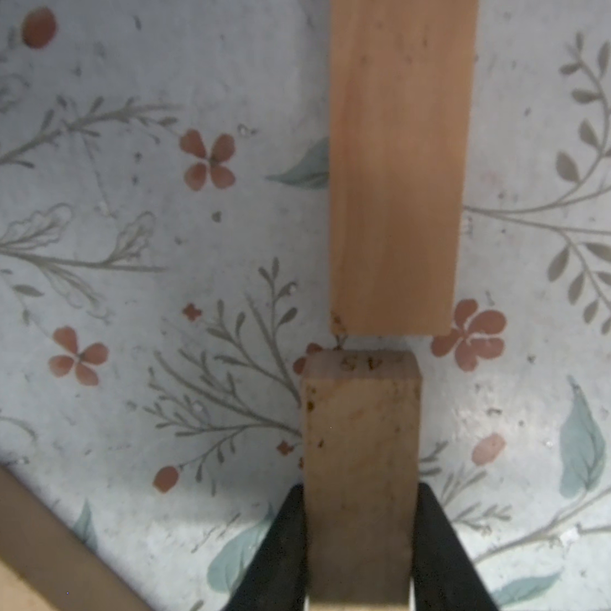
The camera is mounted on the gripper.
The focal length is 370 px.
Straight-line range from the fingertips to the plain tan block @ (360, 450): 25mm.
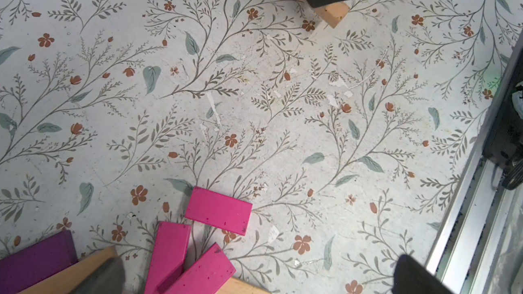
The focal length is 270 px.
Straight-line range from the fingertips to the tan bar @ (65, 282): 223mm.
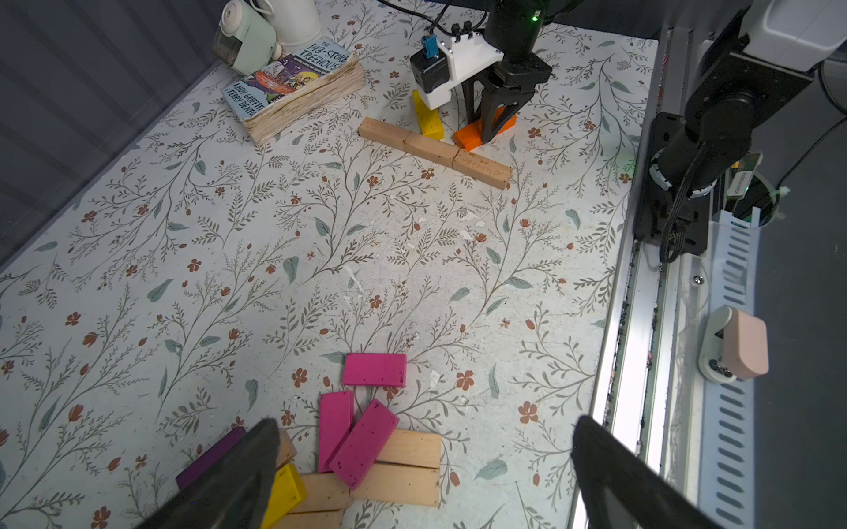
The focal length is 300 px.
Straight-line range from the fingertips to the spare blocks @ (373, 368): 204mm.
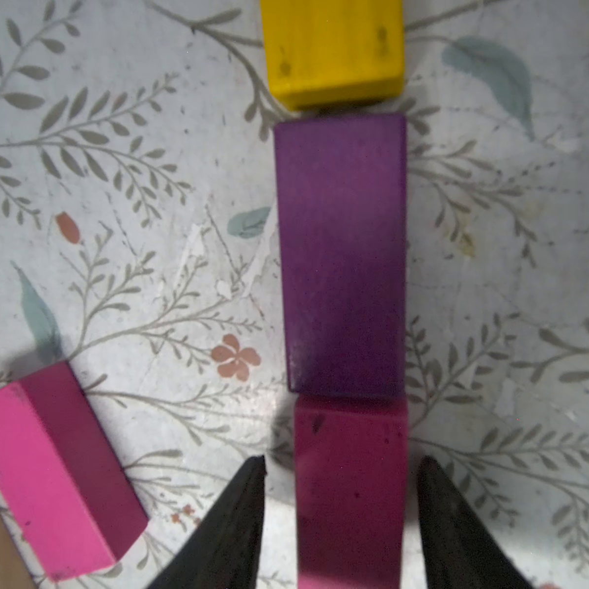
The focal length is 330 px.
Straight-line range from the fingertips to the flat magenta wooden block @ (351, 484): 15mm.
